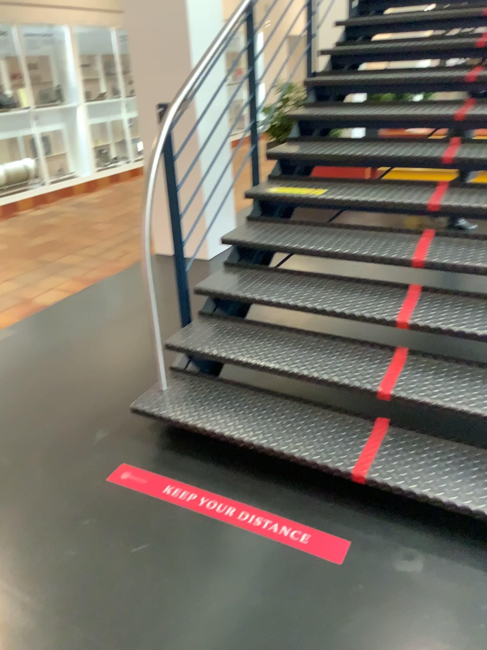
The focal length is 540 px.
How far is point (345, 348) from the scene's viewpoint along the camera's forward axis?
238 cm

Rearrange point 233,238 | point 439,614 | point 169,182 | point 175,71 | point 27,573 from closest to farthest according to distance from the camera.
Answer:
point 439,614 → point 27,573 → point 169,182 → point 233,238 → point 175,71

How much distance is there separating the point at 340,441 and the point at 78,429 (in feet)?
3.94

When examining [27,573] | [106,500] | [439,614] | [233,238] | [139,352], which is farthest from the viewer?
[139,352]

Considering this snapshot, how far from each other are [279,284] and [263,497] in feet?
3.34

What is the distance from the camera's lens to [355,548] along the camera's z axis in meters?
1.78

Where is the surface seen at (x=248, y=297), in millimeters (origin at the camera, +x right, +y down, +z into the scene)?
(30, -100, 2594)

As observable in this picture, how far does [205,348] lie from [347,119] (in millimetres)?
1747

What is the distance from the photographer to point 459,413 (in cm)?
206

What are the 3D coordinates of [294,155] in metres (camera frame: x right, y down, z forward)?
(0.30, -0.95, 3.12)

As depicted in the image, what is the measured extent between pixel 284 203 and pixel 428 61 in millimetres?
1413

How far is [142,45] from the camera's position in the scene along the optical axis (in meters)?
4.25

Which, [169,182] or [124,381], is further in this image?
[124,381]

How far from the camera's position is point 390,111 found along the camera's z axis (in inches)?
123

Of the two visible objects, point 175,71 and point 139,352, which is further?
point 175,71

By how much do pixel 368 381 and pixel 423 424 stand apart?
0.28m

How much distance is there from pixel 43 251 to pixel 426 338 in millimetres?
3589

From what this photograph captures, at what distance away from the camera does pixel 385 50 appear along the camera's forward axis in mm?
3574

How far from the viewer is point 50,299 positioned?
3.85 m

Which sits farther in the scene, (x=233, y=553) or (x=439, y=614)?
(x=233, y=553)

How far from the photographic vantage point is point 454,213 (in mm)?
2621

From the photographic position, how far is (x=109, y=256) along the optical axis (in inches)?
185

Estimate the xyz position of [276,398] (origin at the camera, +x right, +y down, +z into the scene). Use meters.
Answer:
(0.15, 0.35, 2.35)
